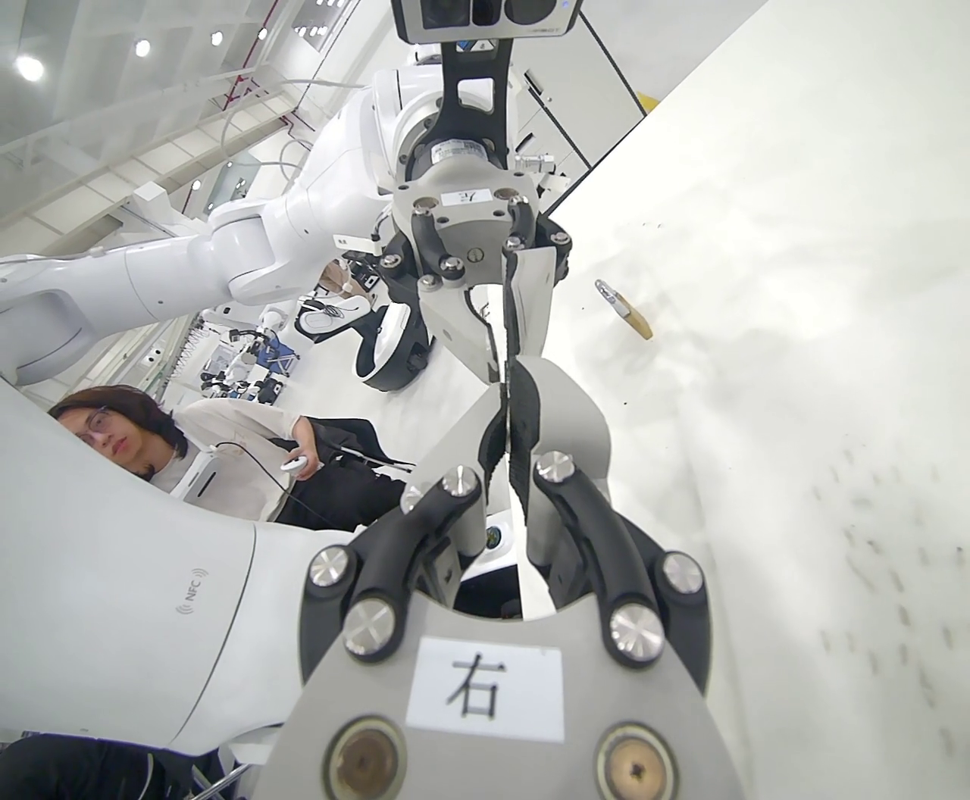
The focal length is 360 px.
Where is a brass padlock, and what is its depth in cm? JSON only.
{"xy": [626, 310], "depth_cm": 30.3}
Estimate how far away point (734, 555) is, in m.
0.20
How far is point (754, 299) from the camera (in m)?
0.26
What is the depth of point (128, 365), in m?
3.90
